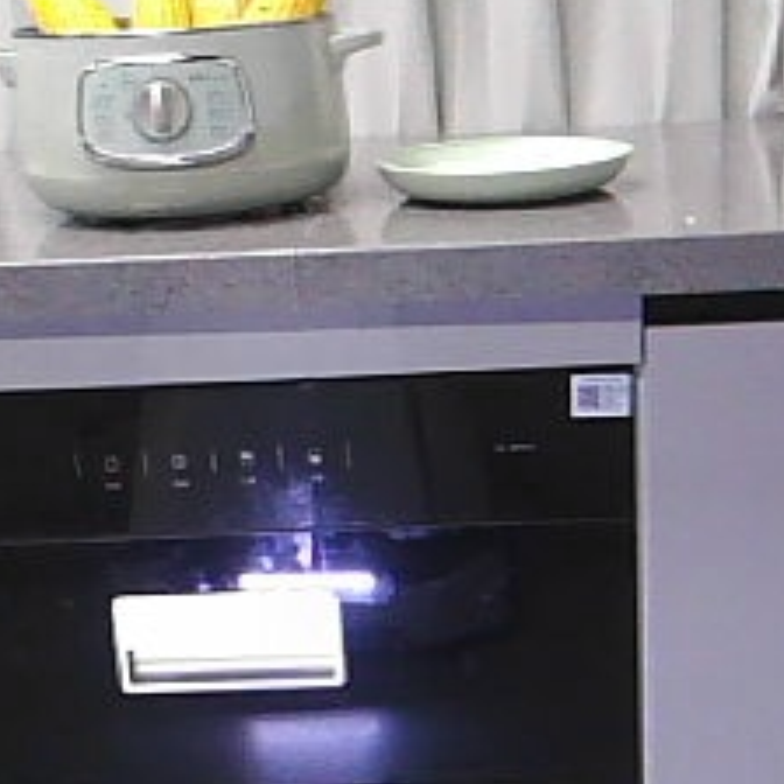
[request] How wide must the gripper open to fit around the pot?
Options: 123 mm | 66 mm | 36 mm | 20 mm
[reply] 123 mm
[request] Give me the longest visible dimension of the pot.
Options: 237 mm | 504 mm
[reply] 237 mm
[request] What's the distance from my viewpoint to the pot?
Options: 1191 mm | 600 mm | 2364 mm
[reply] 1191 mm
